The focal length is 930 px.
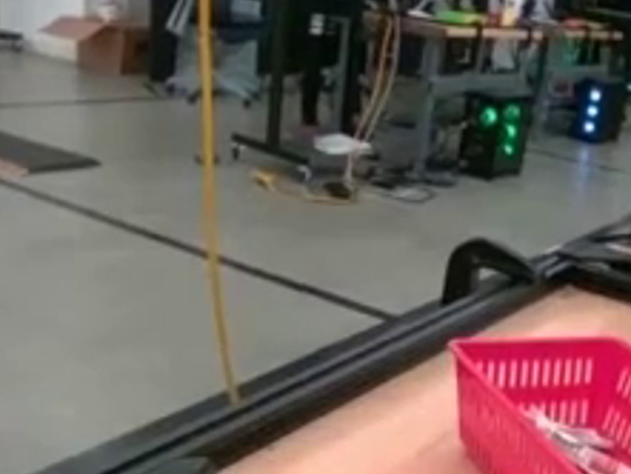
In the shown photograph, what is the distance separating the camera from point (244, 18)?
14.119ft

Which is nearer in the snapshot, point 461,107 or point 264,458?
point 264,458

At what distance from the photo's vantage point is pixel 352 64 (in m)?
3.916

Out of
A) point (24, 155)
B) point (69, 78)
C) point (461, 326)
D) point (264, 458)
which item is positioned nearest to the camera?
point (264, 458)

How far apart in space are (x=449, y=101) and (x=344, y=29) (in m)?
0.551

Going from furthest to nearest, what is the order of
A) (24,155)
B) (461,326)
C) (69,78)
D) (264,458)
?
(69,78)
(24,155)
(461,326)
(264,458)

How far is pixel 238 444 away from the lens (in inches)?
18.57

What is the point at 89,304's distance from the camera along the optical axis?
2.401 meters

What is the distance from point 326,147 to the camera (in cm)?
368.3

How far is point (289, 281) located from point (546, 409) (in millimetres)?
2095

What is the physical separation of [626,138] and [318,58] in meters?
1.815

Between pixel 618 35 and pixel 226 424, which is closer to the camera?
pixel 226 424

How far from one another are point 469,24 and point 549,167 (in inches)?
32.82

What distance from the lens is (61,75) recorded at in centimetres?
489.7

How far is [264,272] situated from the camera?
2659mm

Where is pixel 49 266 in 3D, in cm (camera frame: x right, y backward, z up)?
(-70.6, -263.0, -8.9)

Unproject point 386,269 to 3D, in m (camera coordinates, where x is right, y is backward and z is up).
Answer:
(0.218, -2.749, -0.100)

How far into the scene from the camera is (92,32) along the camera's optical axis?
4.987 meters

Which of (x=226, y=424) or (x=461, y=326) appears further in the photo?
(x=461, y=326)

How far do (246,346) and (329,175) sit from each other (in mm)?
1594

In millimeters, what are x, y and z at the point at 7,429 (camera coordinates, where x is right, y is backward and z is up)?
(-568, -1792, -364)

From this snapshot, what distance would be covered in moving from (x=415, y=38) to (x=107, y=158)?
1.315m

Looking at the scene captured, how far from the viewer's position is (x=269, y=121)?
392.5 centimetres
